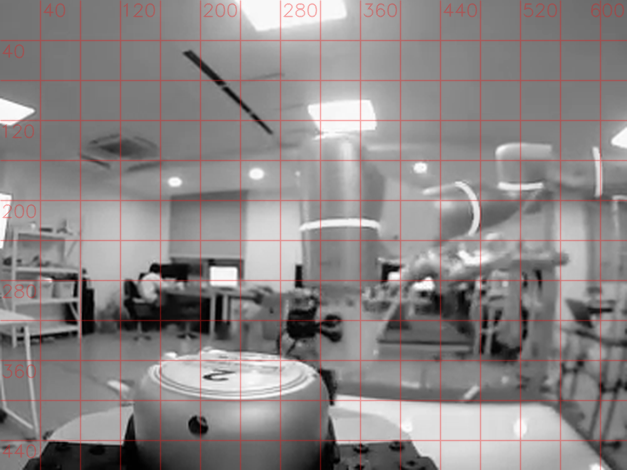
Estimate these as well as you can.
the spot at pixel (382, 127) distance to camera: 3.71m
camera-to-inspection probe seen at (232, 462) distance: 0.06m
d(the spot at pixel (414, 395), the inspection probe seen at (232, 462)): 0.84m
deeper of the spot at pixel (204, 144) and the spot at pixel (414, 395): the spot at pixel (204, 144)
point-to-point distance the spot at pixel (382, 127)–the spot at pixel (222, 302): 3.52m
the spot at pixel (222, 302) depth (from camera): 5.33m
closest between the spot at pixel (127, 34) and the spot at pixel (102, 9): the spot at pixel (102, 9)
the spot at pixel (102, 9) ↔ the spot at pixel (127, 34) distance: 0.31m
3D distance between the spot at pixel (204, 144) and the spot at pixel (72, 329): 3.12m
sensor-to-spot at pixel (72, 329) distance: 3.90m
